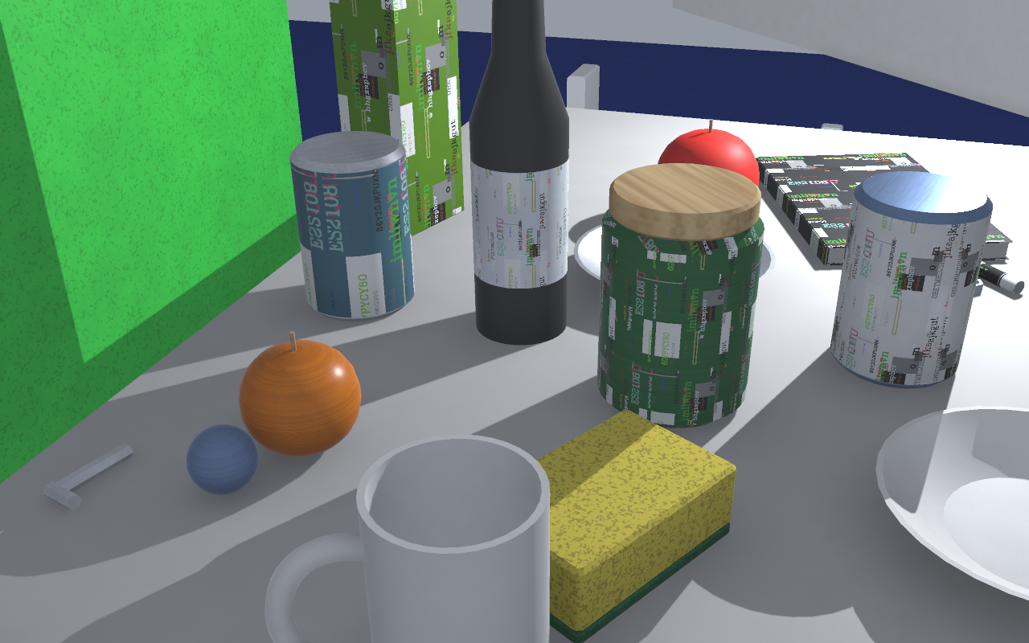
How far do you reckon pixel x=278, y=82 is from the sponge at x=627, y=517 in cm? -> Roughly 90 cm.
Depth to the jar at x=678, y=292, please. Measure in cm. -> Roughly 52 cm.
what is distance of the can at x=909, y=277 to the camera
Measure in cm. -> Roughly 56 cm.
